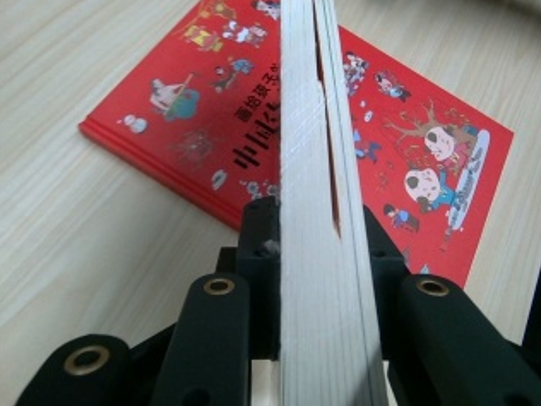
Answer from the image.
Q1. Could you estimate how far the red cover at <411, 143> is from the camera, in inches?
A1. 10.1 inches

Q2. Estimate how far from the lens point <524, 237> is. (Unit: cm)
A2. 26.0 centimetres

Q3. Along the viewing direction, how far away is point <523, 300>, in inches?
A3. 9.6 inches

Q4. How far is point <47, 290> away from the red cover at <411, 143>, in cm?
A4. 23.8 centimetres

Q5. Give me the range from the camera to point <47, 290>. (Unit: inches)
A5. 7.5 inches

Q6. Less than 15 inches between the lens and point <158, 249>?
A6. Yes

